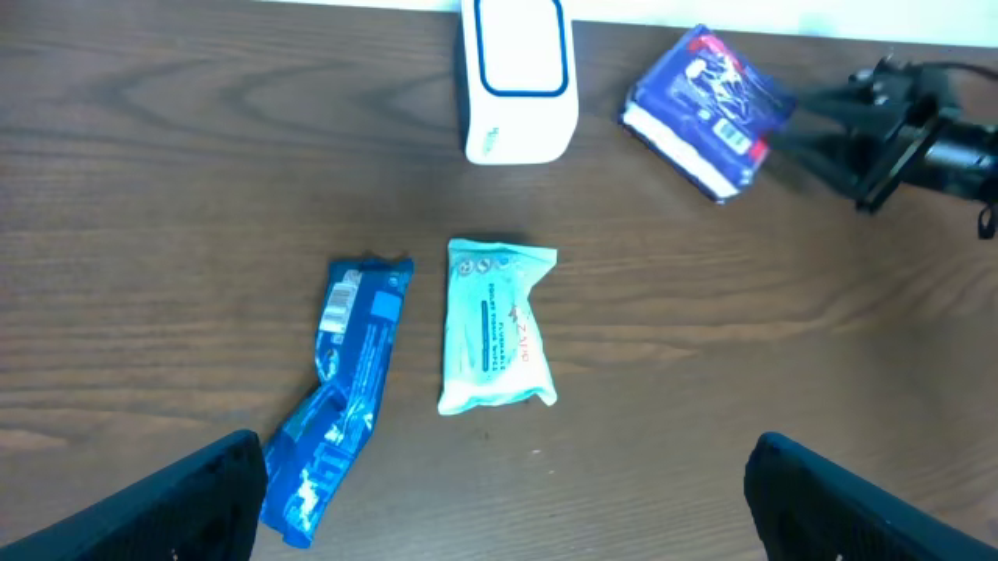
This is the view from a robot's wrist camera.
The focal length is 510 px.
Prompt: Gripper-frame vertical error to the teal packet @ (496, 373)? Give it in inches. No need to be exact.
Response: Down: 5 inches.

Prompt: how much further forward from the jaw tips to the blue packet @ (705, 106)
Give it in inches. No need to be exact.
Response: 16 inches.

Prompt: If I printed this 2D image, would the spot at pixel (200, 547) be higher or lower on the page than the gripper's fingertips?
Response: Lower.

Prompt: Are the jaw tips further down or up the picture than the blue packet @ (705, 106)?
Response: Down.

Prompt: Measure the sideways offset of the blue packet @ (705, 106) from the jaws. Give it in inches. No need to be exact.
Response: Right: 7 inches.

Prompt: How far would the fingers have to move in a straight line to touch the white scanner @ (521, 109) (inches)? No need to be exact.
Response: 13 inches.

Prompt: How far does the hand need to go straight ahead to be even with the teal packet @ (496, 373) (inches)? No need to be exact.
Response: 8 inches.

